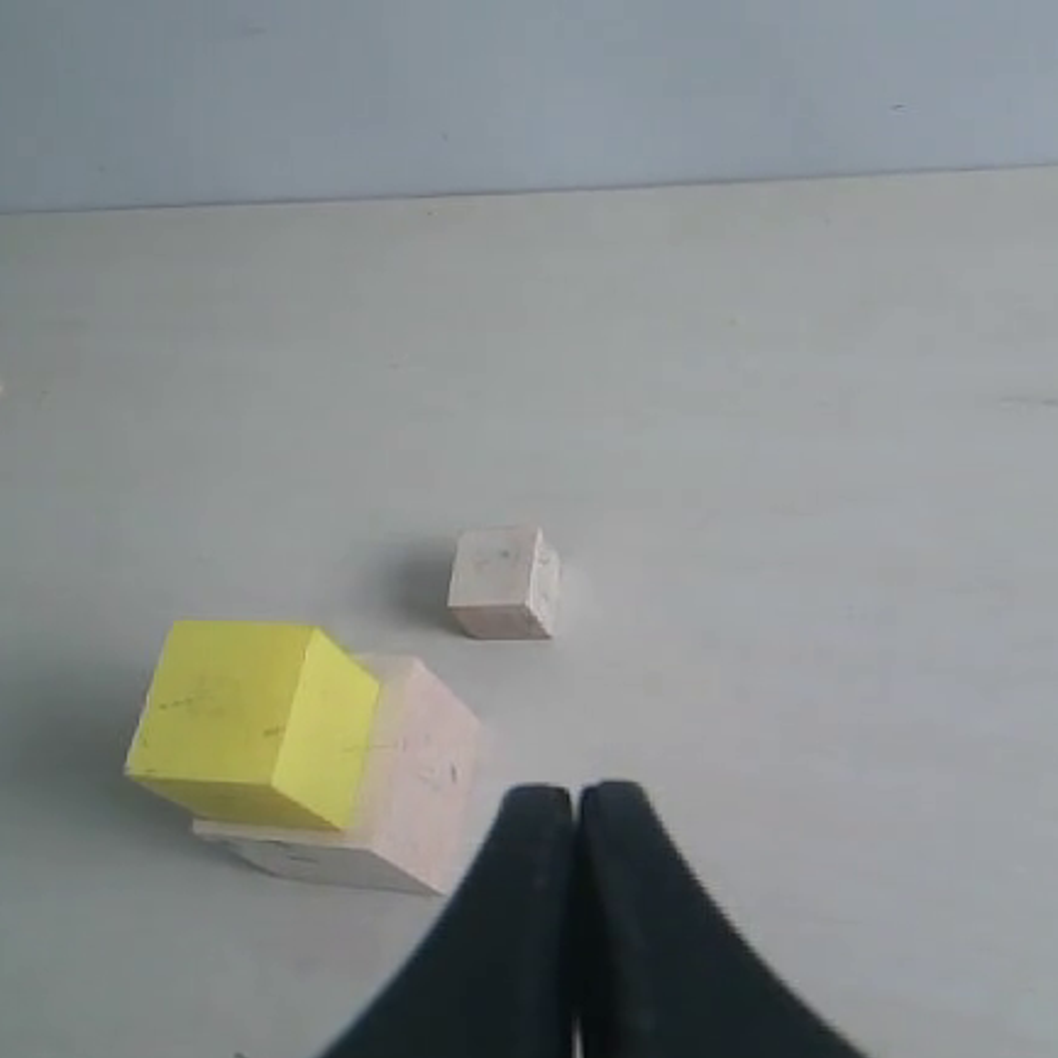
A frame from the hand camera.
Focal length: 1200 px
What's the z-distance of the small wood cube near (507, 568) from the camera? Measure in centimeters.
54.1cm.
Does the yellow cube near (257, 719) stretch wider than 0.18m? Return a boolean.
false
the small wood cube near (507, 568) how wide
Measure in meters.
Looks like 0.049m.
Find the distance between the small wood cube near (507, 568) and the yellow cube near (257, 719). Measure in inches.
6.1in or so.
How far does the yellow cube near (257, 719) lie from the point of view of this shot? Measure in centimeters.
42.0cm from the camera.
